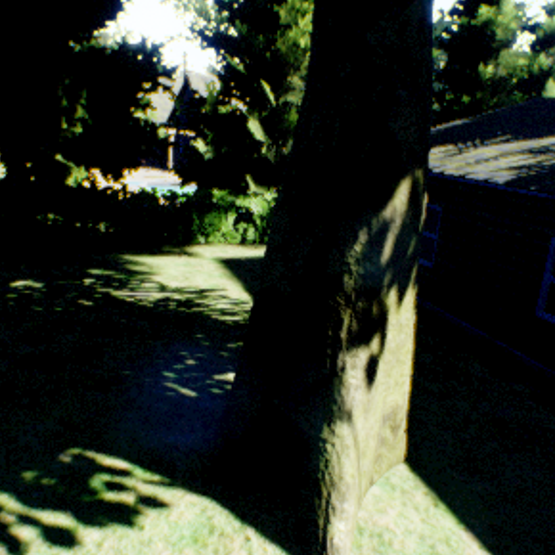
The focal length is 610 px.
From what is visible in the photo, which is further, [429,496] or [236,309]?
[236,309]

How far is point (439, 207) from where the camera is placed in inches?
611

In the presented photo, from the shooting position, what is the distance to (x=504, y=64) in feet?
91.0

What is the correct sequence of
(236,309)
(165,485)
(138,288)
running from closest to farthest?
(165,485) → (236,309) → (138,288)

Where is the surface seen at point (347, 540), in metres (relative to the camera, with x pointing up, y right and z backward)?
(-2.64, 0.70, -5.93)

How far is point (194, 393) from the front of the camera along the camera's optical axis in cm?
969

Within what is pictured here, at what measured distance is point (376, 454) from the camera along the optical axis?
23.9 ft

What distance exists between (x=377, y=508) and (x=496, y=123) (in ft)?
43.3

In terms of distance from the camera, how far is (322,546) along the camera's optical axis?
589 cm

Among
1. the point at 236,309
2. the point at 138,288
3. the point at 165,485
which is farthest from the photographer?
the point at 138,288

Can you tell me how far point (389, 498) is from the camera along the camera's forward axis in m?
7.21

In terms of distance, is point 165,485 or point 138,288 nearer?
point 165,485

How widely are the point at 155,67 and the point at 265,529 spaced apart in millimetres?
23524

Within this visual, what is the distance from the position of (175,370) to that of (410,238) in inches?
210

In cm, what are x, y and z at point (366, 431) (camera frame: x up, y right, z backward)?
(-173, 100, -668)

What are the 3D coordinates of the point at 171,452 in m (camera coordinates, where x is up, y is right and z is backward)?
(-2.29, -1.37, -7.86)

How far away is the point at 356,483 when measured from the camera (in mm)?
6362

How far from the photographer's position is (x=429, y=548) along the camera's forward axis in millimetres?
6349

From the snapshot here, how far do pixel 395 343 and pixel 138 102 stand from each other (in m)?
22.2

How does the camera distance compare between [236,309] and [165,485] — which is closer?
[165,485]

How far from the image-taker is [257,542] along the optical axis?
20.4 feet

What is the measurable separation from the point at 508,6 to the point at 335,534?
2660 cm

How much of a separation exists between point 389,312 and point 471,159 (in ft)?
26.3
